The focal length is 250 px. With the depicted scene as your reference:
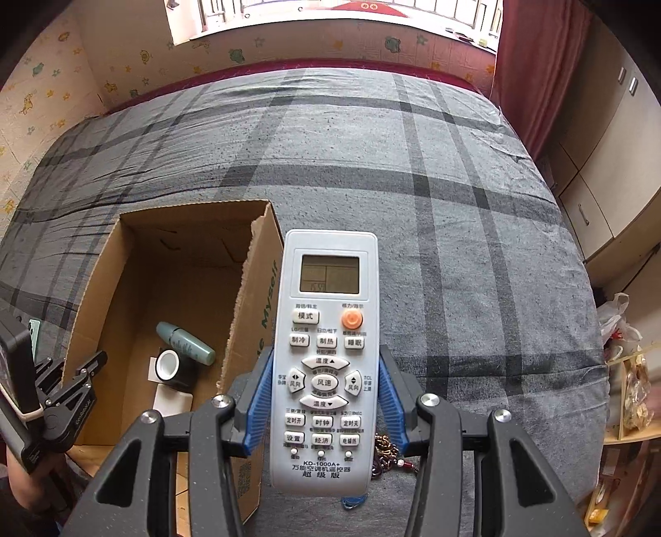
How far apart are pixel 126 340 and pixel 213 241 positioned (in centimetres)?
18.5

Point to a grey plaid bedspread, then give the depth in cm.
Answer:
(455, 207), 35.5 cm

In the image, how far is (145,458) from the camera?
0.148 feet

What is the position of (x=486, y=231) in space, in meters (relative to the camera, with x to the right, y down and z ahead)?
(0.252, -0.086, 0.335)

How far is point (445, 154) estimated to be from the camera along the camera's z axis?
1.363 feet

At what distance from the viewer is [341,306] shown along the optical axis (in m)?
0.111

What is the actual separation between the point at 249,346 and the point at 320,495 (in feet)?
0.396

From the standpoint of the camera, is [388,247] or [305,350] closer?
[305,350]

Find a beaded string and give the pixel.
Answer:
(386, 455)

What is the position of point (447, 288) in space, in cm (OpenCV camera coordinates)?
(15.3, 0.3, 29.5)

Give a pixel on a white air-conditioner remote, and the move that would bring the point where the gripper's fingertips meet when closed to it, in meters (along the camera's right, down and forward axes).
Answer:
(326, 355), offset (-0.001, -0.008, -0.025)

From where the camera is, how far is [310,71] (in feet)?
1.851

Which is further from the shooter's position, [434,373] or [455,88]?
[455,88]

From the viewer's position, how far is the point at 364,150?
41.3 cm

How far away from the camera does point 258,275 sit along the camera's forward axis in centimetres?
19.6

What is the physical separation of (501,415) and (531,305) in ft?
1.053

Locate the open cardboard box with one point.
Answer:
[248,289]

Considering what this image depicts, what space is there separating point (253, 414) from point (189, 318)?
25.7cm

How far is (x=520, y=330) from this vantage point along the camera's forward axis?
0.263 meters

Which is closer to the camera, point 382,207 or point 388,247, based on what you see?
point 388,247

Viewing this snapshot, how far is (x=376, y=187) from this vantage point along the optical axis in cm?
37.1
